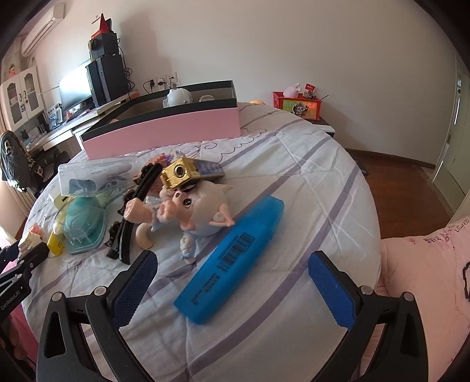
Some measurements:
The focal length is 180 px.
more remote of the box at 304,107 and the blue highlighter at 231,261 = the box
